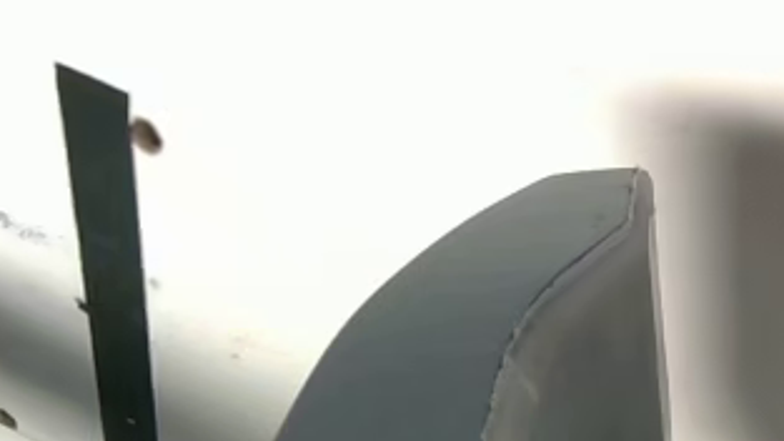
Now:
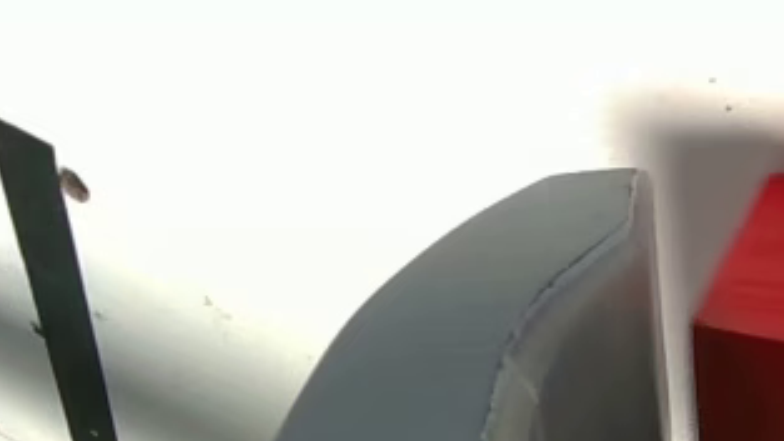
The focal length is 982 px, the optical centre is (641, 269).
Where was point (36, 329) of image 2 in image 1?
[79, 305]
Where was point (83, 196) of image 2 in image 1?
[155, 148]
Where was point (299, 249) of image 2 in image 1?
[392, 185]
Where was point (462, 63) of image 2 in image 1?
out of view
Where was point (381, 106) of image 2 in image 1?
[502, 19]
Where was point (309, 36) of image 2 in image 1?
out of view
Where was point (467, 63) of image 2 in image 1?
out of view
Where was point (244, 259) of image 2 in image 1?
[328, 203]
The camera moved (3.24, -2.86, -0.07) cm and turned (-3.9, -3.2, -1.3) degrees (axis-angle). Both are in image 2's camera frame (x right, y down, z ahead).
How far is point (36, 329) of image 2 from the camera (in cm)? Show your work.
In image 1: (79, 305)
Lens distortion: small
Without the rotation = (79, 305) rotated by (3.9, 3.2, 1.3) degrees = (150, 226)
Shift in x = 150 - 36 = 114 px
Pixels from centre = 150 - 641 = -491 px
Depth = (focal length * move right - pixels from centre * move ahead) / shift = (982 * 3.24 - (-491) * (-0.07)) / 114 = (3181.68 - 34.37) / 114 = 3147.31 / 114 = 27.6 cm
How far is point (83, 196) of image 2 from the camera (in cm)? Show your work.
In image 1: (155, 148)
Lens distortion: small
Without the rotation = (155, 148) rotated by (3.9, 3.2, 1.3) degrees = (220, 73)
Shift in x = 220 - 83 = 137 px
Pixels from centre = 220 - 641 = -421 px
Depth = (focal length * move right - pixels from centre * move ahead) / shift = (982 * 3.24 - (-421) * (-0.07)) / 137 = (3181.68 - 29.47) / 137 = 3152.21 / 137 = 23.0 cm
